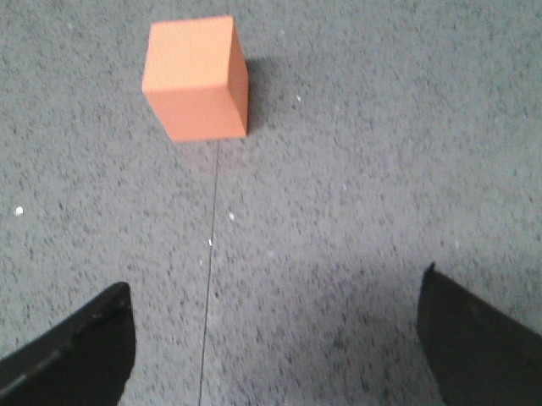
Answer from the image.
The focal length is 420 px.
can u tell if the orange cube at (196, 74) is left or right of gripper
Left
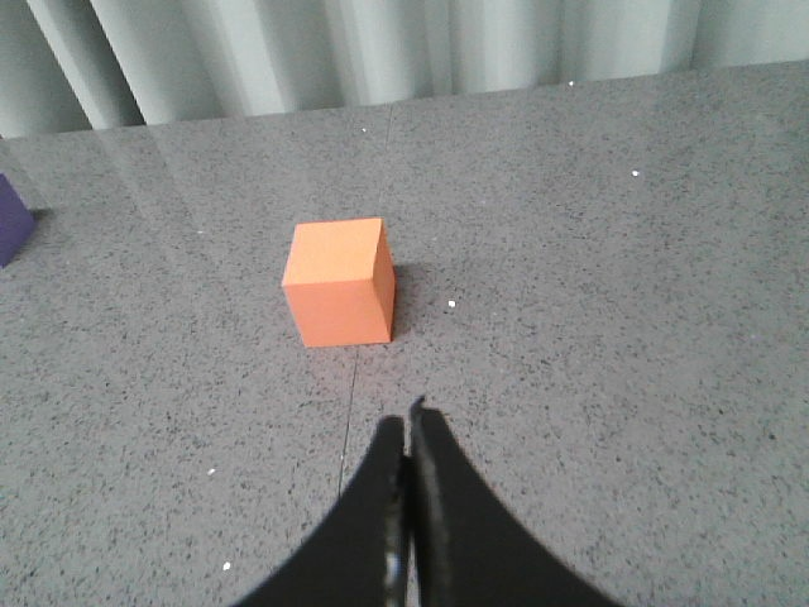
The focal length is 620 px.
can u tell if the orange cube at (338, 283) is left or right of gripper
Left
